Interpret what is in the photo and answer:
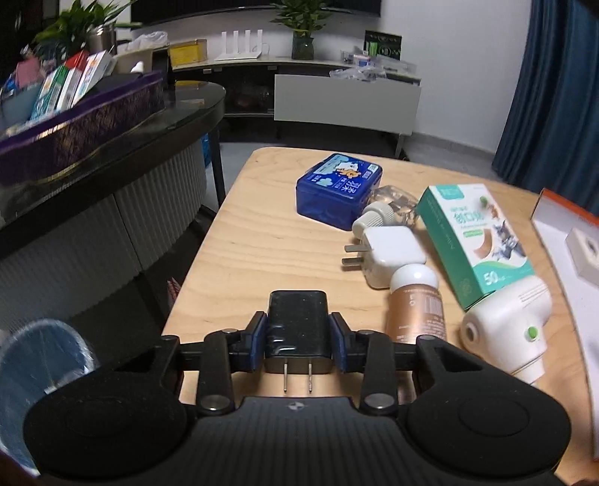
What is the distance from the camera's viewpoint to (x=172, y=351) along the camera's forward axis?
8.3 centimetres

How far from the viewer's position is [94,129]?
210mm

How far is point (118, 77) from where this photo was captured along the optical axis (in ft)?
0.816

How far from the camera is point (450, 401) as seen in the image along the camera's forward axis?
0.053 meters

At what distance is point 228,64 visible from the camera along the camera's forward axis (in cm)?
99.1

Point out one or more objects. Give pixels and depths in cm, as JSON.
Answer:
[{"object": "white plug adapter", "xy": [389, 254], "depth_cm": 18.0}, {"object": "black charger", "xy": [297, 321], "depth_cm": 14.3}, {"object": "blue tin", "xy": [338, 188], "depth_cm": 22.9}, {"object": "copper-coloured bottle", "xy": [416, 303], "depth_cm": 15.1}]

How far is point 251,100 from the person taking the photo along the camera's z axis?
45.73 inches

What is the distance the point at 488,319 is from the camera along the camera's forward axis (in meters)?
0.132

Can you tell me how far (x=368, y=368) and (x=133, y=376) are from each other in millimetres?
68

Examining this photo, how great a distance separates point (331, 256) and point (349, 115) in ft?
3.362

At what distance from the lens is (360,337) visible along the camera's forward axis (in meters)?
0.105

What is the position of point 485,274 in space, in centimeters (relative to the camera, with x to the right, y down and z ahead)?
(13.1, 1.3, 16.4)

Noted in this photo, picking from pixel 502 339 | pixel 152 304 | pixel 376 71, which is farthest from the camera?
pixel 376 71

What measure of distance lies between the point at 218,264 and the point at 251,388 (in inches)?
4.14

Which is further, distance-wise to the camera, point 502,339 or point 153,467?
point 502,339

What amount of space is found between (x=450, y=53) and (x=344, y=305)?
5.519ft

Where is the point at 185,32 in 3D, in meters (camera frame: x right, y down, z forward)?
(-0.637, -1.256, 1.090)

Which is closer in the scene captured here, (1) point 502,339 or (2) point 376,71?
(1) point 502,339
